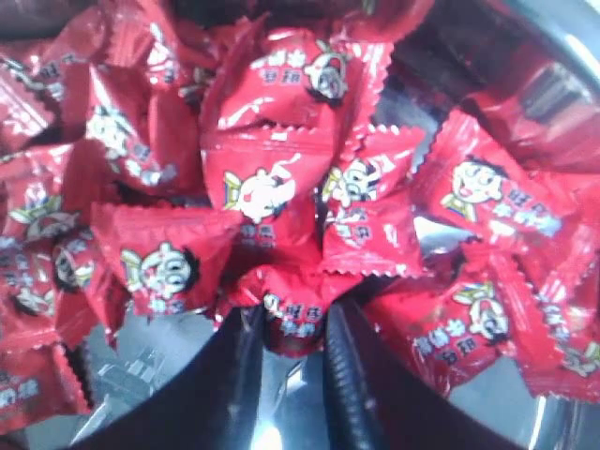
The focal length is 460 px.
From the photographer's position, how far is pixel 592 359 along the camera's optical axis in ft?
0.345

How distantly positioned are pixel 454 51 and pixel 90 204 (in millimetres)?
88

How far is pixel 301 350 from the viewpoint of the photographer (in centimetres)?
10.9

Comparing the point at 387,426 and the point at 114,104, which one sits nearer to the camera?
the point at 387,426

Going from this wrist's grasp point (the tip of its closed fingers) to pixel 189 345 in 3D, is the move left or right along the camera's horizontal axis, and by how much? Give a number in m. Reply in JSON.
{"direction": "left", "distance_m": 0.030}

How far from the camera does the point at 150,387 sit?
13.5 cm

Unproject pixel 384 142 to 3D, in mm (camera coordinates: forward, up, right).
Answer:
(104, 14, 19)

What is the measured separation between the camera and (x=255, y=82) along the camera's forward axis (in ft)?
0.343

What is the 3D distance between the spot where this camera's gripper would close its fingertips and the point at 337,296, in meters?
0.019

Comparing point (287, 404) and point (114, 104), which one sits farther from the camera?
point (287, 404)

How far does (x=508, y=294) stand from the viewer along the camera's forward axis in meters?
0.108

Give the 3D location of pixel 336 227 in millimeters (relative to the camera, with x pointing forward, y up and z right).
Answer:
(108, -5, 9)

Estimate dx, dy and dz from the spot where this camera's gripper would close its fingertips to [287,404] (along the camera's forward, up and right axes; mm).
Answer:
(11, -24, -3)

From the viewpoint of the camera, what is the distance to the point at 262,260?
0.377 ft

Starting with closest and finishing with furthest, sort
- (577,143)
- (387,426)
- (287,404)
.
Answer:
(387,426) < (577,143) < (287,404)

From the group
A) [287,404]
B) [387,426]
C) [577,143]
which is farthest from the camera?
[287,404]

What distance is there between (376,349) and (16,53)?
100 millimetres

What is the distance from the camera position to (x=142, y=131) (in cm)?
10.3

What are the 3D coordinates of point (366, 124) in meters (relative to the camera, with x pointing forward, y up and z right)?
(0.108, 0.019, 0.016)

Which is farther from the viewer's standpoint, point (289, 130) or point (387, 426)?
point (289, 130)

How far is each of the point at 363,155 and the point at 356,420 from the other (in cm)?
5.8

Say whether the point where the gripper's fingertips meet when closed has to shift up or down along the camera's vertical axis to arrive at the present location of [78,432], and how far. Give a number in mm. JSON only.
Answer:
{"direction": "down", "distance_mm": 35}

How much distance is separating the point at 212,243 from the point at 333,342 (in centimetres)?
3.4

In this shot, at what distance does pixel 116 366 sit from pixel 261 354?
0.069 m

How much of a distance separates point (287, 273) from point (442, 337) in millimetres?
39

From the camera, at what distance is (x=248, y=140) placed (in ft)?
0.353

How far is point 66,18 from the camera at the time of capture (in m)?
0.107
